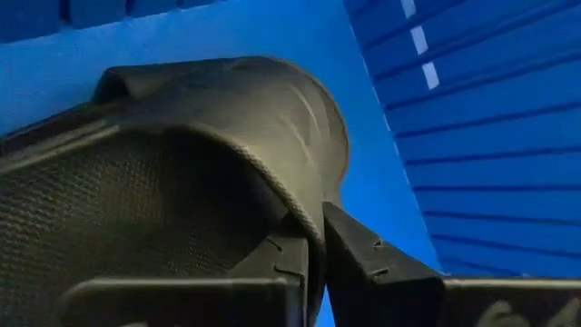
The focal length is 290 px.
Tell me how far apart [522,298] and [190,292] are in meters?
0.04

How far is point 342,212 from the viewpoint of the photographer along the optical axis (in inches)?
3.67

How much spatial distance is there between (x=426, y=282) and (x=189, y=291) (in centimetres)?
3.0

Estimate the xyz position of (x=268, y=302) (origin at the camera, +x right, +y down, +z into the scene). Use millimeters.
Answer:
(-3, 16, 35)

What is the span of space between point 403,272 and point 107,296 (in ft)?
0.17

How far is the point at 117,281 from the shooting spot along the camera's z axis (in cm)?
3.4

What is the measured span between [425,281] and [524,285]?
0.036ft

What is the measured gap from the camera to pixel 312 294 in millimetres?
81

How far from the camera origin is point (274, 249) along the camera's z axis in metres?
0.07

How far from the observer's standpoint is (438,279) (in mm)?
36

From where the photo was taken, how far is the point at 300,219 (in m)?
0.08

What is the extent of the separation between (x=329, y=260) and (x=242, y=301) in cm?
5.3

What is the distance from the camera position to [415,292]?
0.04 m

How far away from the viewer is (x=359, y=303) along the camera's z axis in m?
0.06

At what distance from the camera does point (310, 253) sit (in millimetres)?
78

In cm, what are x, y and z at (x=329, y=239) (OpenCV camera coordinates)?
(1.0, 2.1, 8.4)

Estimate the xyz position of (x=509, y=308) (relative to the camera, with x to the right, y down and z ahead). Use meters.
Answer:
(0.027, 0.017, 0.036)
